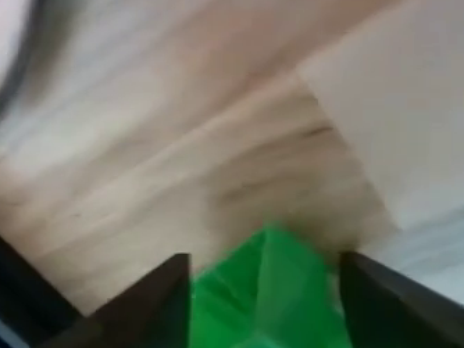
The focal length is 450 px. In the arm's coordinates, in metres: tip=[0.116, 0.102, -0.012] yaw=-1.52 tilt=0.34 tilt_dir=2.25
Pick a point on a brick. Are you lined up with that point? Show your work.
Brick: at (263, 332)
Where the gripper would land: (273, 274)
Error right in the image ≈ 0.003 m
Error up in the image ≈ 0.009 m, ignoring height (the point only appears below the landing spot because of the viewpoint)
Image right, in the arm's axes = (cos(yaw), sin(yaw)) = (cos(-1.52), sin(-1.52)) = (0.051, -0.999)
Image up, in the arm's axes = (-sin(yaw), cos(yaw)) = (0.999, 0.051)
Move = error right × image right + error up × image up = 0.003 × (0.051, -0.999) + 0.009 × (0.999, 0.051) = (0.009, -0.003) m
New position = tip + move = (0.116, 0.102) + (0.009, -0.003) = (0.125, 0.099) m
Length of the move = √(0.009² + (-0.003)²) = 0.009 m
Lined up (within 0.02 m)? 0.009 < 0.02, so yes
